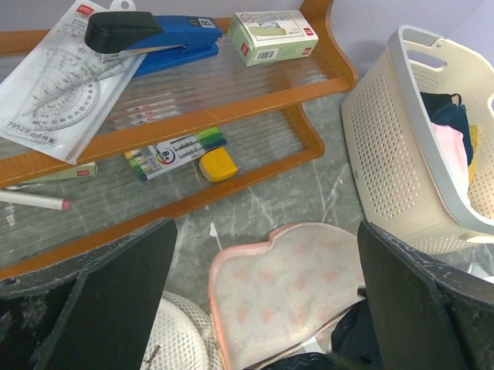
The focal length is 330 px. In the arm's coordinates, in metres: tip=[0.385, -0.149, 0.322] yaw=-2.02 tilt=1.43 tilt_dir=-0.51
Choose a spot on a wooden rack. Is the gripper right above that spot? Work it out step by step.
Wooden rack: at (4, 173)
Going straight down, the gripper lands at: (177, 311)
Offset right in the picture ~ -0.156 m
Offset up in the picture ~ 0.072 m
Picture right, in the arm's axes = (cos(yaw), sin(yaw)) = (cos(-2.02), sin(-2.02)) = (-0.434, -0.901)
Picture up, in the arm's axes = (-sin(yaw), cos(yaw)) = (0.901, -0.434)
Move = offset right * picture right + offset up * picture up = -0.156 * (-0.434, -0.901) + 0.072 * (0.901, -0.434) = (0.133, 0.109) m
Target = tip + move = (0.385, -0.149) + (0.133, 0.109) = (0.518, -0.040) m
Distance to move = sqrt(0.133**2 + 0.109**2) = 0.172 m
Lined up (within 0.02 m)? 0.172 >= 0.02, so no
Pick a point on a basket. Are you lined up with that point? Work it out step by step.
Basket: at (413, 203)
Going straight down, the gripper lands at: (177, 311)
Offset right in the picture ~ 0.305 m
Offset up in the picture ~ 0.170 m
Picture right, in the arm's axes = (cos(yaw), sin(yaw)) = (cos(-2.02), sin(-2.02)) = (-0.434, -0.901)
Picture up, in the arm's axes = (-sin(yaw), cos(yaw)) = (0.901, -0.434)
Move = offset right * picture right + offset up * picture up = 0.305 * (-0.434, -0.901) + 0.170 * (0.901, -0.434) = (0.021, -0.349) m
Target = tip + move = (0.385, -0.149) + (0.021, -0.349) = (0.406, -0.498) m
Distance to move = sqrt(0.021**2 + (-0.349)**2) = 0.350 m
Lined up (within 0.02 m)? 0.350 >= 0.02, so no
